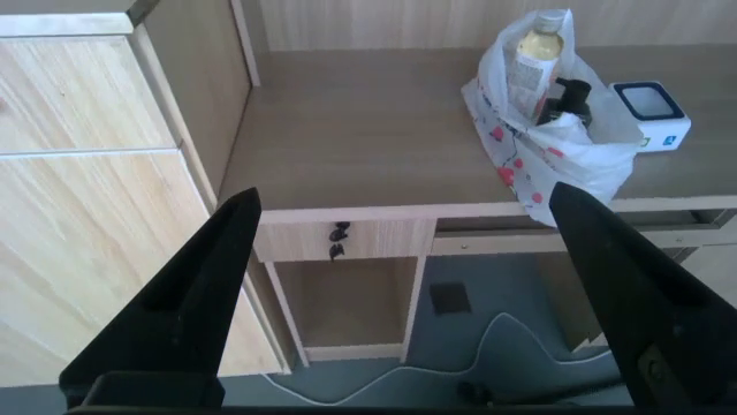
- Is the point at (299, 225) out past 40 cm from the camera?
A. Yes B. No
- A. Yes
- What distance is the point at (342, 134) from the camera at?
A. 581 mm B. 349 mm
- A. 581 mm
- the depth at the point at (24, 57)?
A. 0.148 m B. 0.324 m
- B. 0.324 m
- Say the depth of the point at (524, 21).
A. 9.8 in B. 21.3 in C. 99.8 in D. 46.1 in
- B. 21.3 in
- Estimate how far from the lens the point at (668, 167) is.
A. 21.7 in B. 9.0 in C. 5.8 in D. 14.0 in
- A. 21.7 in
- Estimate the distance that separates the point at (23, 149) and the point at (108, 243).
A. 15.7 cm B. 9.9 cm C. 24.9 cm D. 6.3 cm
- A. 15.7 cm
